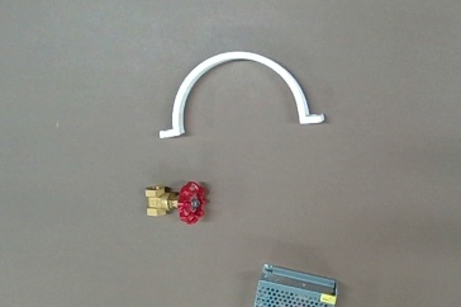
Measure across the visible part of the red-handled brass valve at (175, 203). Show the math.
Physical span: about 7.4 cm
Endpoints: (148, 206), (207, 201)
Apparent span = sqrt((207 - 148)^2 + (206 - 201)^2) = 59 px
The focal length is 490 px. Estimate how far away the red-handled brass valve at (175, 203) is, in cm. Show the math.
Depth = focal length * physical span / apparent span = 490 * 7.4 / 59 = 61.5 cm
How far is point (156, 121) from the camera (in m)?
0.616
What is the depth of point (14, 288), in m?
0.674
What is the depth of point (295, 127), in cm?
60.8
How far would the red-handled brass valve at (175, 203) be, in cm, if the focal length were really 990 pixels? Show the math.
Depth = focal length * physical span / apparent span = 990 * 7.4 / 59 = 124.2 cm
